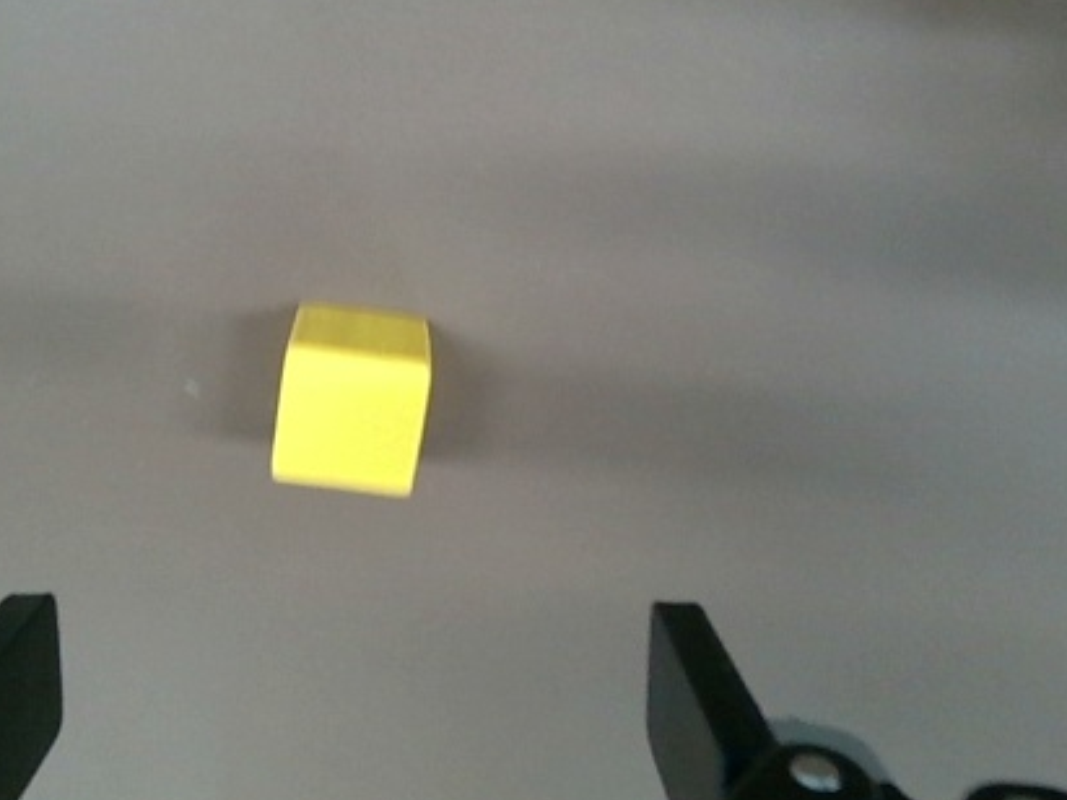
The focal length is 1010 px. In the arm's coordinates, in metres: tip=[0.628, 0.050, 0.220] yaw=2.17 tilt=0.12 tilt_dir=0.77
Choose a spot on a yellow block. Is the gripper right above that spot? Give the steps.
Yellow block: pixel (356, 362)
Going straight down, the gripper lands at: (382, 279)
Error right in the image ≈ -0.008 m
Error up in the image ≈ -0.015 m
Image right, in the arm's axes = (cos(yaw), sin(yaw)) = (cos(2.17), sin(2.17)) = (-0.564, 0.826)
Image up, in the arm's axes = (-sin(yaw), cos(yaw)) = (-0.826, -0.564)
Move = error right * image right + error up * image up = -0.008 * (-0.564, 0.826) + (-0.015) * (-0.826, -0.564) = (0.017, 0.002) m
Target = tip + move = (0.628, 0.050) + (0.017, 0.002) = (0.645, 0.052) m
Distance to move = sqrt(0.017^2 + 0.002^2) = 0.017 m
Lined up (within 0.02 m)? 0.017 < 0.02, so yes
